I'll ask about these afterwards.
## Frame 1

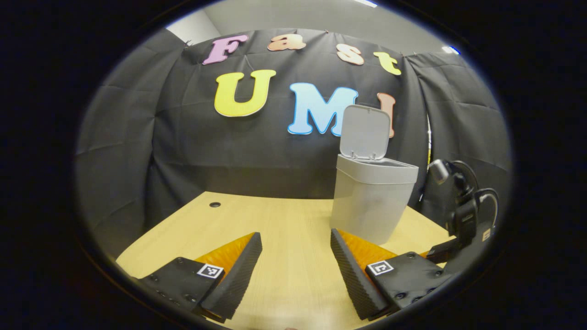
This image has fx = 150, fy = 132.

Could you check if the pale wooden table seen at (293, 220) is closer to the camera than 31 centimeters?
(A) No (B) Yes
A
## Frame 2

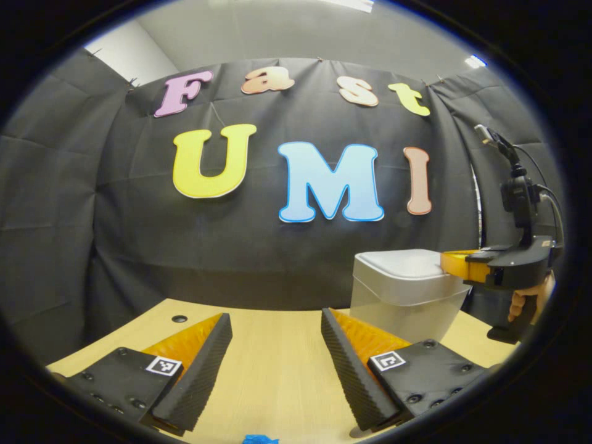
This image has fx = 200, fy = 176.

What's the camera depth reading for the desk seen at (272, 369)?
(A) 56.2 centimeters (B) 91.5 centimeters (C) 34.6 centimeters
C
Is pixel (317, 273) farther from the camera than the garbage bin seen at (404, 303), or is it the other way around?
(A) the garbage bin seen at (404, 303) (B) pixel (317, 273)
B
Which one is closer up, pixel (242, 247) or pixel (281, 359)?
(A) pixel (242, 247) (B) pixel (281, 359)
B
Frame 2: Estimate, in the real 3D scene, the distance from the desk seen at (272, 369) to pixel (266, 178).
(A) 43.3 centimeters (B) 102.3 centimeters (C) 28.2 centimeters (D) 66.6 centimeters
D
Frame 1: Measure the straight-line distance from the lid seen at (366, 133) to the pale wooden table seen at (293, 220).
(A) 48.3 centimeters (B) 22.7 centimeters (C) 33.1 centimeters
A
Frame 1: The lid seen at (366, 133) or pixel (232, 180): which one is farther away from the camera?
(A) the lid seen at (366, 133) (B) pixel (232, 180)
B
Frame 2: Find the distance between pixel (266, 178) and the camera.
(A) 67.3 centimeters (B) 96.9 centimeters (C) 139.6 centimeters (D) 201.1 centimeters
A
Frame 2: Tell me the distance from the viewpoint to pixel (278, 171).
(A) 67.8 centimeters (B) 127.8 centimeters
A
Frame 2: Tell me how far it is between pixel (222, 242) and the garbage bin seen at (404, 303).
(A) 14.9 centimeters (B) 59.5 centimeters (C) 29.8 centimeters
B
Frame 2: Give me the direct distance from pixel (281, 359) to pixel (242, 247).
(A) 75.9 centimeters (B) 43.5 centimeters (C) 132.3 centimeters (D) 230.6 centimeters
B
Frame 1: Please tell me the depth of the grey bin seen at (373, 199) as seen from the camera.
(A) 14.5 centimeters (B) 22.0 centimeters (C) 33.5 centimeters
C
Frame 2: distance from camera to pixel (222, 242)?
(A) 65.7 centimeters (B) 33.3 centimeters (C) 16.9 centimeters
A
